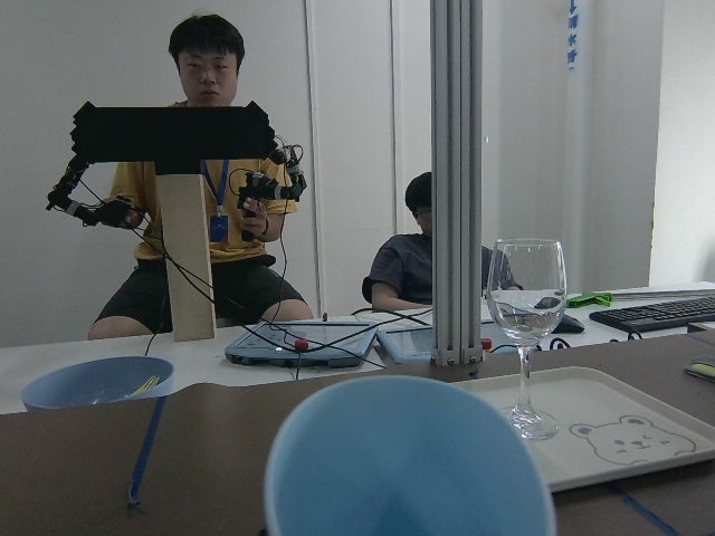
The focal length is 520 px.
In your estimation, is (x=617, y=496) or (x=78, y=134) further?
(x=78, y=134)

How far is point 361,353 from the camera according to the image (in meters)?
1.023

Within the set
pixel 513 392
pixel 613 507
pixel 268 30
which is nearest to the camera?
pixel 613 507

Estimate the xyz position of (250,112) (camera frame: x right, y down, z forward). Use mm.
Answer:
(-247, -365, 1194)

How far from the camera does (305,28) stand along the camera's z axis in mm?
2426

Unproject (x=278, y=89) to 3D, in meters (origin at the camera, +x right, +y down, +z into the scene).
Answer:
(-0.373, -0.851, 2.441)

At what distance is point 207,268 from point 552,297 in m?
0.911

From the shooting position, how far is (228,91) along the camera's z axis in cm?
172.8

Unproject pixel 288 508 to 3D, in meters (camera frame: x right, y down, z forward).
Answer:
(-0.022, 0.076, 0.166)

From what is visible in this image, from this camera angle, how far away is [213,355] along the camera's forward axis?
3.662 ft

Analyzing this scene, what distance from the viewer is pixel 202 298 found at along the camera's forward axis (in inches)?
48.35

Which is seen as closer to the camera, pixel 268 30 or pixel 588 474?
pixel 588 474

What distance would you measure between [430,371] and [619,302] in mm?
1000

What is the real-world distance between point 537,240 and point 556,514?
0.806ft

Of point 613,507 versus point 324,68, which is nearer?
point 613,507

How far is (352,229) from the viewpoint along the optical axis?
2.635 meters

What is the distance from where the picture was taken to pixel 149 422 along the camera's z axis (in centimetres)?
58.6

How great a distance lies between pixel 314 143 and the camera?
2518 millimetres

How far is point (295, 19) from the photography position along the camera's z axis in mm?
2409

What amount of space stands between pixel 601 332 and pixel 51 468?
3.597 ft

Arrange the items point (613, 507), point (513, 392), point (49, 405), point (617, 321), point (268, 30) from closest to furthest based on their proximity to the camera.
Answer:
1. point (613, 507)
2. point (513, 392)
3. point (49, 405)
4. point (617, 321)
5. point (268, 30)

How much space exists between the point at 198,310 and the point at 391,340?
0.472 metres

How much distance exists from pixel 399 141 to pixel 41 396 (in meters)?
2.173
